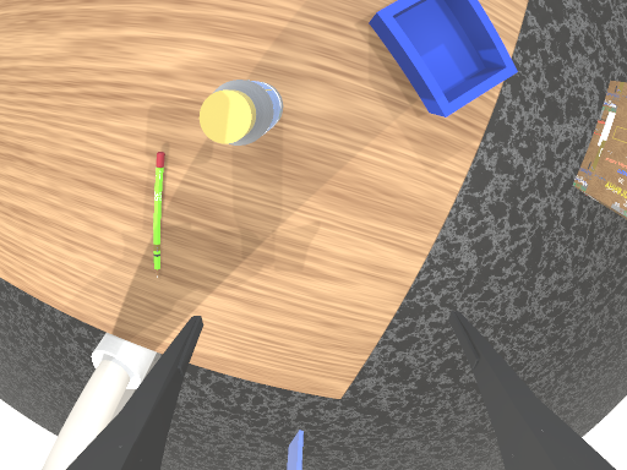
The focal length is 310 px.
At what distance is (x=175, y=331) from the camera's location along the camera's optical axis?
0.36 metres

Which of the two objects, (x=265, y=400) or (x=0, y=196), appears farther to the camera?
(x=265, y=400)

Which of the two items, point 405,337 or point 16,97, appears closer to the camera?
point 16,97

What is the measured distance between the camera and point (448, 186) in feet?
0.88

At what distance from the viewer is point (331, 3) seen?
0.20 meters

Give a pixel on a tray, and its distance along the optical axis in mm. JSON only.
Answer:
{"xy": [445, 49], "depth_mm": 212}

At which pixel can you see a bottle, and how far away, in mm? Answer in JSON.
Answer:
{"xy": [240, 113], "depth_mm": 157}

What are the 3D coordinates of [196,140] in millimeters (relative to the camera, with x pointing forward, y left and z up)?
(255, 103, 83)

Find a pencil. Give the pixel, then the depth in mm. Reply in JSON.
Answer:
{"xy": [157, 209], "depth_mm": 277}

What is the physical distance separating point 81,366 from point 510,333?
2.82 metres

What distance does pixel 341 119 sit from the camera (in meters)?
0.25

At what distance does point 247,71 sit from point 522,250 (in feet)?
4.67

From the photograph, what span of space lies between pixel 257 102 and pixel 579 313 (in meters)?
2.16

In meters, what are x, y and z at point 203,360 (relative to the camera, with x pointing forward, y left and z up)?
(0.380, 0.146, -0.168)

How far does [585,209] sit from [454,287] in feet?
2.59

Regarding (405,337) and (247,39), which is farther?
(405,337)

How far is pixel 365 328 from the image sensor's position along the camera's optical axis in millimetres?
345

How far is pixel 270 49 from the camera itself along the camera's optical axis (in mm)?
221

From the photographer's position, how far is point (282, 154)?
0.855 feet

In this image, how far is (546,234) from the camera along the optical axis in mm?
1177
